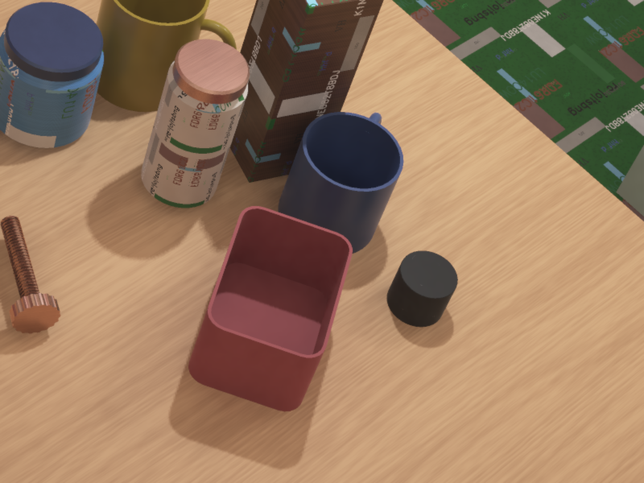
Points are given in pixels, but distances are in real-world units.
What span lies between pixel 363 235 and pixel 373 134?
0.285ft

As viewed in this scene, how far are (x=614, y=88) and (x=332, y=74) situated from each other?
1.375m

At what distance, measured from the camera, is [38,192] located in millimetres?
1518

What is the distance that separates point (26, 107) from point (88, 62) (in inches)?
2.62

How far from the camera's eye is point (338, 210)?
151.1 centimetres

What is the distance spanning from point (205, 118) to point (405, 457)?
31.5cm

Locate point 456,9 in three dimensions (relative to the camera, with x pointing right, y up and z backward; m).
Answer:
(0.211, 0.363, -2.828)

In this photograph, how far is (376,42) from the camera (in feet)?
5.708

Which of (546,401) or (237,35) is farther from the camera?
(237,35)

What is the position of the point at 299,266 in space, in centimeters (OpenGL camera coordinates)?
(-1.9, -2.0, -151.0)

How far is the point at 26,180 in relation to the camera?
152.3 centimetres

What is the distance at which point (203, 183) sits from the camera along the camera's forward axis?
4.990 ft

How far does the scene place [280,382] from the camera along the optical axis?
4.643ft

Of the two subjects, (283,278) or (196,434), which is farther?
(283,278)

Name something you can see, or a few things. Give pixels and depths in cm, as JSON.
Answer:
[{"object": "jar", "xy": [195, 123], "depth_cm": 146.0}, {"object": "mug", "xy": [348, 163], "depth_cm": 158.9}]

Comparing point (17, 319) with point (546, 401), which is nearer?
point (17, 319)

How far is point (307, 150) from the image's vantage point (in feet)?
5.111

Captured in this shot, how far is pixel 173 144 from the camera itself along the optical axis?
1485 mm
